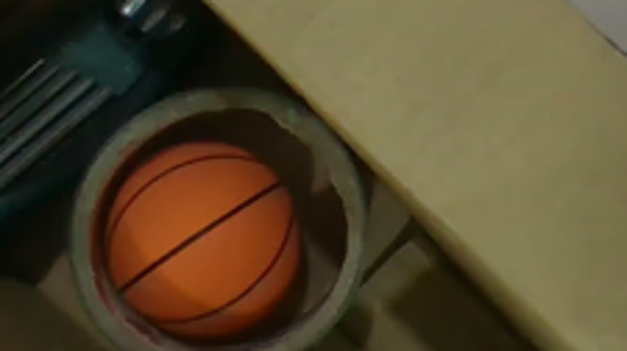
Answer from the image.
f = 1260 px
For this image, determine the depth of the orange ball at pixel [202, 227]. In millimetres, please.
I'd estimate 361 millimetres.

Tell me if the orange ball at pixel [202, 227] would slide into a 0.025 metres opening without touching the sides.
no

